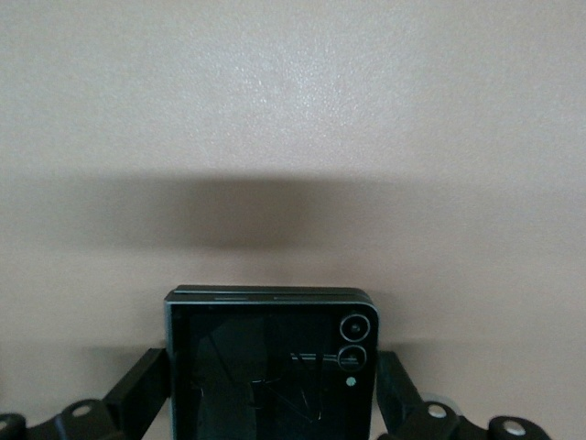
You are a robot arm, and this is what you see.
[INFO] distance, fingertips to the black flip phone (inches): 1.2
